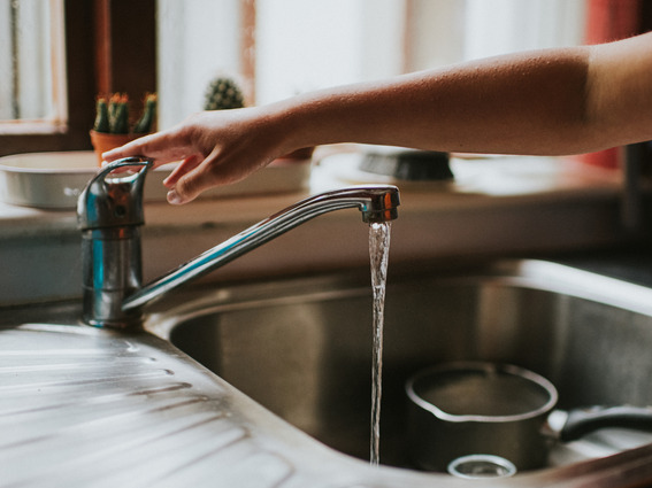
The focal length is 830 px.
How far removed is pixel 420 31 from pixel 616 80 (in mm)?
927

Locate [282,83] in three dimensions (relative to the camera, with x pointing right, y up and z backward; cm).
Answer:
(-8, 28, -145)

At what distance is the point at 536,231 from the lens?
4.44 feet

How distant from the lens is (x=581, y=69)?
74cm

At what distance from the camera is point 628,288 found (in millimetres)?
1148

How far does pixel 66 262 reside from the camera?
1.02m

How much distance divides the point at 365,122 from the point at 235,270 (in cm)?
40

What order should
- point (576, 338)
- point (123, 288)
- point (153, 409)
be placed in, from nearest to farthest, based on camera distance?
point (153, 409) → point (123, 288) → point (576, 338)

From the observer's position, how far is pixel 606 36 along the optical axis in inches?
60.9

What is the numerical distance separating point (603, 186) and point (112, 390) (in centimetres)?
96

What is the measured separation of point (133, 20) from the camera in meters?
1.24

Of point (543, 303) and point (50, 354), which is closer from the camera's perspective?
point (50, 354)

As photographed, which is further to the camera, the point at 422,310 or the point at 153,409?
the point at 422,310

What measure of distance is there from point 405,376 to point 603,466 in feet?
1.99

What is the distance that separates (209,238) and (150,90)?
32 cm

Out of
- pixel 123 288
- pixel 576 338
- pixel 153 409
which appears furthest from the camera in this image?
pixel 576 338

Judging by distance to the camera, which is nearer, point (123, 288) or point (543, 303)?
point (123, 288)

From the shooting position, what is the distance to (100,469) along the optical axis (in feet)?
2.07

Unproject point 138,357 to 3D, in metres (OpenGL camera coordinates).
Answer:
(-0.19, -0.12, -0.86)

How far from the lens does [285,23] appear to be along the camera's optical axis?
1.44m

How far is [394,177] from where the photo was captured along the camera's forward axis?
4.37ft

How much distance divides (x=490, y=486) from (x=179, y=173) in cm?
42

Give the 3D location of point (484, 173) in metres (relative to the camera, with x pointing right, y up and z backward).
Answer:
(0.29, 0.13, -1.51)
